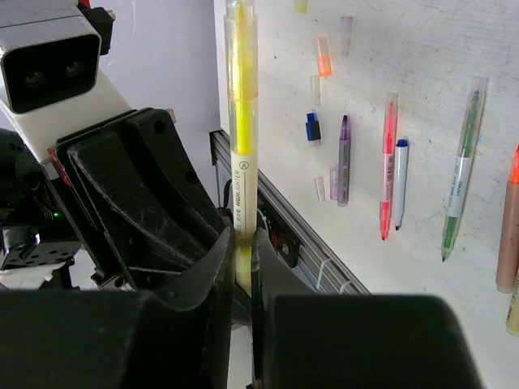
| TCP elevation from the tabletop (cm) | 18.2 |
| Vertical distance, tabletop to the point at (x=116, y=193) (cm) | 23.3 |
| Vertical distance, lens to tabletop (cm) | 22.6 |
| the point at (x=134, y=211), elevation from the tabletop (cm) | 22.7 |
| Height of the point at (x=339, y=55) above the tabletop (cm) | 0.0 |
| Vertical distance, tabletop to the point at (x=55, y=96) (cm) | 24.9 |
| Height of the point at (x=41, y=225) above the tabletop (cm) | 29.7 |
